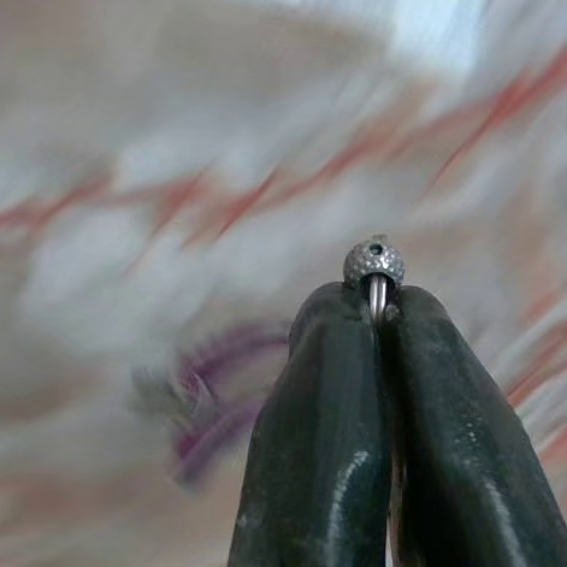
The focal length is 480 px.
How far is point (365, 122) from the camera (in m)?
0.159
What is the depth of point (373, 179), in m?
0.173
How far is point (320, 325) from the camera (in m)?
0.074
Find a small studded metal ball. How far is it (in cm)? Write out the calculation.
Position in the image: (373, 257)
Endpoints: (344, 262), (402, 260)
Span in the image = √((402 - 344)² + (262 - 260)²) = 58 px
Actual span ≈ 1.1 cm
Distance from the camera = focal length · actual span / span in the image = 480 · 1.1 / 58 = 9.1 cm
